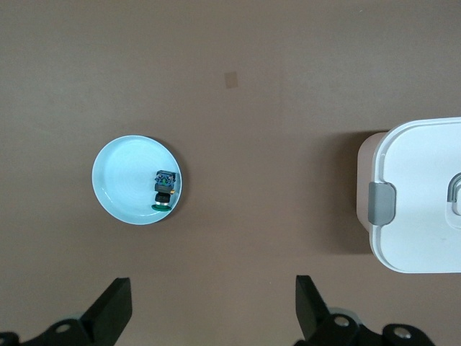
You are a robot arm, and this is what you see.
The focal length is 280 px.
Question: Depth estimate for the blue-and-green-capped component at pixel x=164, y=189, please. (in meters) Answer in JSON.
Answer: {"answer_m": 0.550}

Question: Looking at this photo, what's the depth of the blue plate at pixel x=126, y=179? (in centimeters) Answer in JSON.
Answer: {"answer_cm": 57.7}

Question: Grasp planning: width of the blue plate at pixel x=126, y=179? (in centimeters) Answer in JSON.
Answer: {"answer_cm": 18.6}

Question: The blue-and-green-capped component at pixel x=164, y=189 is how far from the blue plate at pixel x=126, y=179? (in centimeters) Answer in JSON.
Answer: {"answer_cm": 9.2}

